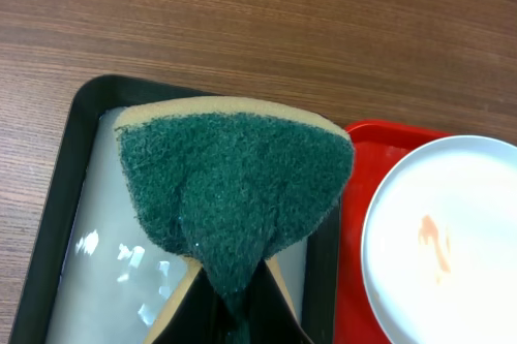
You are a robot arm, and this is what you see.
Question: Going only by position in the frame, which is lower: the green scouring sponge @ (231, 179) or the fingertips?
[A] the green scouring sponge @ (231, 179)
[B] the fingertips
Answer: [B]

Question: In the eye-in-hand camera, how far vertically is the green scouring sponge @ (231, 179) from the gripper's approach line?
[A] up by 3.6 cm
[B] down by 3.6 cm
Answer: [A]

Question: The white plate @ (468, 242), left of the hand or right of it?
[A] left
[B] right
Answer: [B]

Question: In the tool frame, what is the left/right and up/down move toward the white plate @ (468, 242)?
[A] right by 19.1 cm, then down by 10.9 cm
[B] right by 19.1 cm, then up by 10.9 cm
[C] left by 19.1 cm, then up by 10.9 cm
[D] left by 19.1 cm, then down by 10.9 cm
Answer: [A]

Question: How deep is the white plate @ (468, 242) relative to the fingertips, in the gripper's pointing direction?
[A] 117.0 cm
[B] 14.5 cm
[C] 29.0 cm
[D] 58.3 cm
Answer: [B]

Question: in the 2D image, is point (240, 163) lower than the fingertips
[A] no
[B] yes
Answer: [A]

